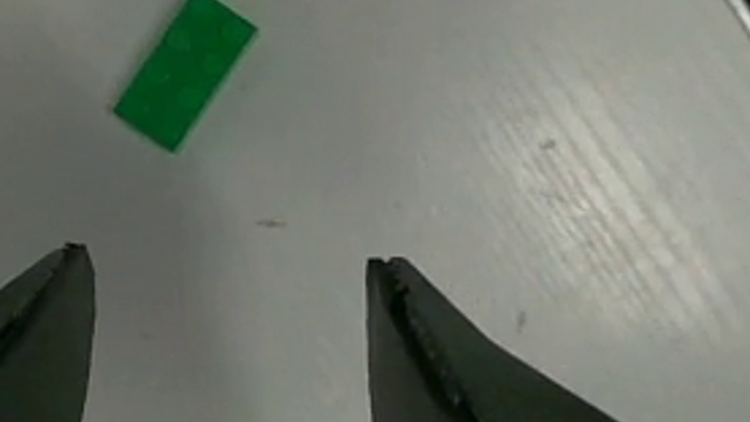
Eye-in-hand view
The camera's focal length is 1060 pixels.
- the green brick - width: 1.5 centimetres
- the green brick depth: 22.4 centimetres
